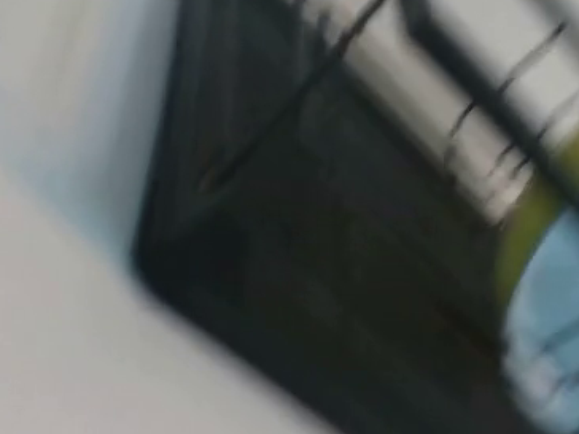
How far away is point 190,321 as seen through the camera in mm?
362

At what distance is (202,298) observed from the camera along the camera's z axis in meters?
0.360

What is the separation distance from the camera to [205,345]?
14.26 inches

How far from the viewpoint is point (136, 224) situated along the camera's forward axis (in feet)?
1.259

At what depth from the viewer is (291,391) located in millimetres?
364

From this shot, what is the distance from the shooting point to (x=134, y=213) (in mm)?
389

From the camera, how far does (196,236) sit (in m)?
0.364

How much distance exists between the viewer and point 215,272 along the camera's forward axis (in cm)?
36.4
